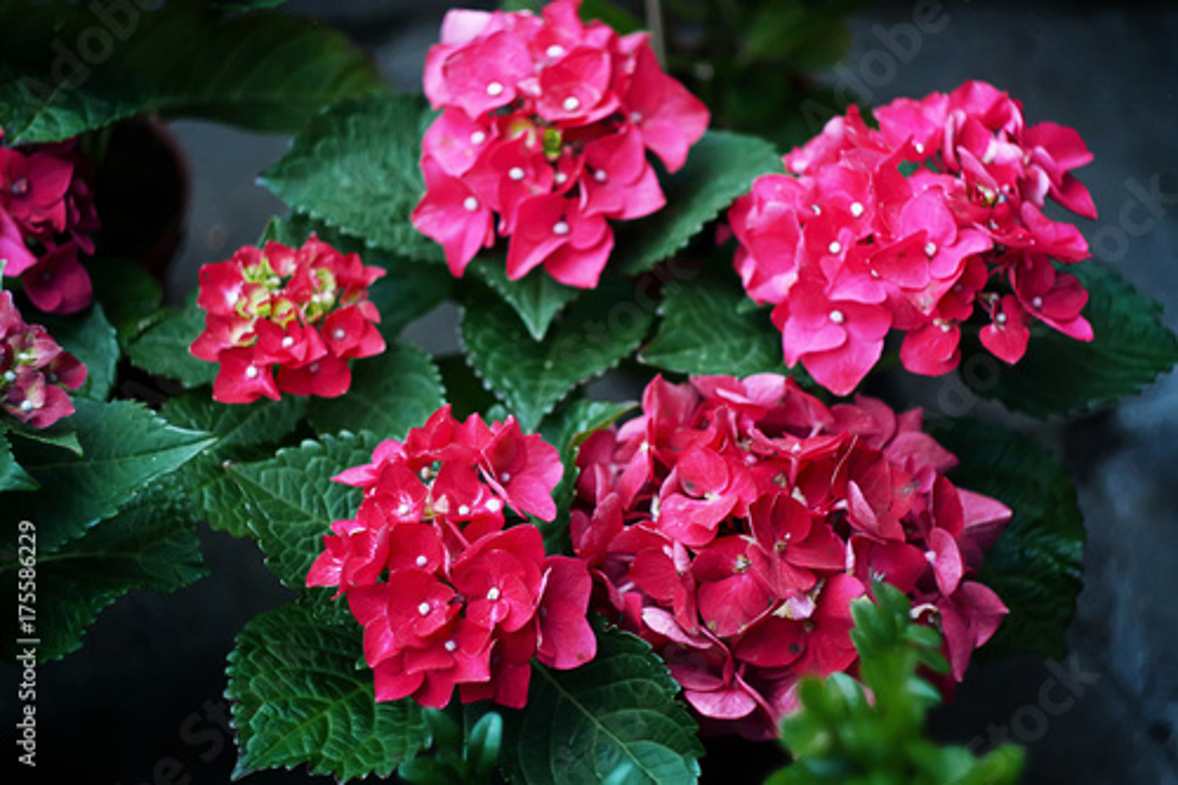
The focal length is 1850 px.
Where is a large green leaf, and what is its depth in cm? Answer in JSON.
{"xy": [1028, 533], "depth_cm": 72.6}
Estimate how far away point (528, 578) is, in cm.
59.6
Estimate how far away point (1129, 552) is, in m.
0.80
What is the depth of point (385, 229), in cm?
74.3
